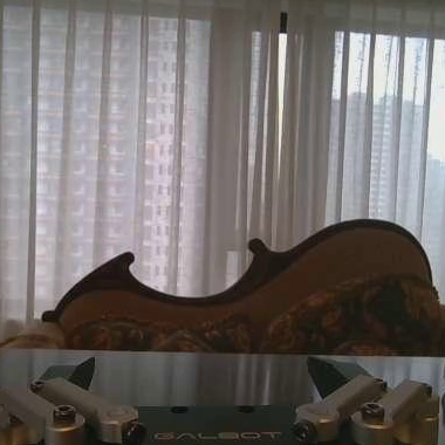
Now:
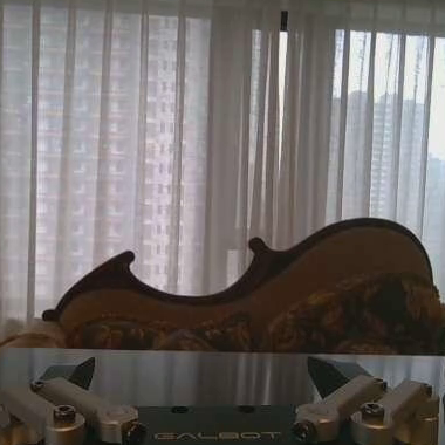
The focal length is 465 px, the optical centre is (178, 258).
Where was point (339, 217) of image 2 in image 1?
[338, 218]
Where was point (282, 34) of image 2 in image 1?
[282, 36]
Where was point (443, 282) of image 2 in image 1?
[442, 284]
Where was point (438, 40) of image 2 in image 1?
[437, 42]
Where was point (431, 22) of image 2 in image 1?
[430, 24]
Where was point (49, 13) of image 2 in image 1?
[49, 14]
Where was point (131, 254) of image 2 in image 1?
[131, 255]
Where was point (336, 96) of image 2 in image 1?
[336, 97]
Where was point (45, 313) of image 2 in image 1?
[44, 314]
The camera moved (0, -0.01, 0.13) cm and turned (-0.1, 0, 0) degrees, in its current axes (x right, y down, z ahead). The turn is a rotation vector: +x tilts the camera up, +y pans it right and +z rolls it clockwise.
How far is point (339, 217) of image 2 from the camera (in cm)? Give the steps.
Same point in image 1: (338, 218)
Lens distortion: small
Without the rotation = (338, 218) rotated by (0.1, 0, 0) degrees = (338, 217)
Parallax in x = 338 - 339 = -1 px, too small to triangulate
Depth by eye ≈ 259.2 cm
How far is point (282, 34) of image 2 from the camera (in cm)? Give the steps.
Same point in image 1: (282, 36)
Lens distortion: small
Without the rotation = (282, 36) rotated by (0.1, 0, 0) degrees = (282, 35)
Parallax in y = 35 - 34 = 1 px, too small to triangulate
Depth by eye ≈ 254.7 cm
